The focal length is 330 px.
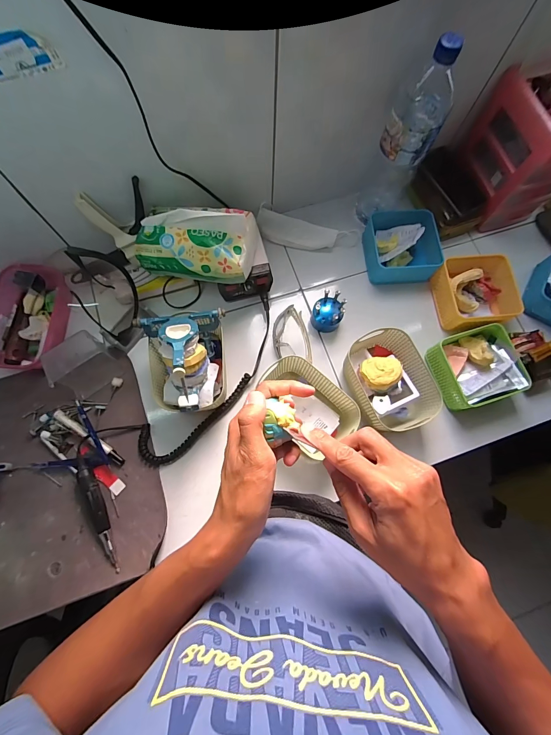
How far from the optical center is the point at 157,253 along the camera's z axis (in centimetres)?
54.5

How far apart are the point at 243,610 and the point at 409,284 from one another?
0.648 meters

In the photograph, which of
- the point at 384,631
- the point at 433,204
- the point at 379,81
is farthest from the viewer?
the point at 433,204

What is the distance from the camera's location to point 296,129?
2.172 feet

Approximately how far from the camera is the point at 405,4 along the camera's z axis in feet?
1.676

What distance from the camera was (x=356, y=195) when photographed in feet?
2.297

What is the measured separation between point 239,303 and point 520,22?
2.056 ft

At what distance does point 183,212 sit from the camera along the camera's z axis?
0.532 m

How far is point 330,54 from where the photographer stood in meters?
0.584

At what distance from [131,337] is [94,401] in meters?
0.133

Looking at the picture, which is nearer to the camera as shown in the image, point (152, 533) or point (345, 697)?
point (345, 697)

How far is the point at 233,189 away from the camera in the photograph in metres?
0.698

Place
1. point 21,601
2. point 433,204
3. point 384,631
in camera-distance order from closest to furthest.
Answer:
point 384,631 < point 21,601 < point 433,204

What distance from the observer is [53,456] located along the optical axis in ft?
1.839

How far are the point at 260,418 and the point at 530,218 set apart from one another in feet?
2.776

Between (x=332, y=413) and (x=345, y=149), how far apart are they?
538mm

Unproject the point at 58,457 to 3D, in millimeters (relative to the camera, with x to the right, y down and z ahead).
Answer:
(-373, 155, 560)

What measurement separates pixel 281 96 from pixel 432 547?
0.773m

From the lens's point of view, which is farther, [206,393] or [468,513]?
[468,513]

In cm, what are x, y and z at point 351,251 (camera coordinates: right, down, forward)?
(16.7, -25.4, 71.2)

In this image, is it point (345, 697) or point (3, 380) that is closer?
point (345, 697)

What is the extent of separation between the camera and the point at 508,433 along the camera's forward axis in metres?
0.599

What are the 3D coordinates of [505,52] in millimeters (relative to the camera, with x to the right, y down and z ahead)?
(384, -526, 545)
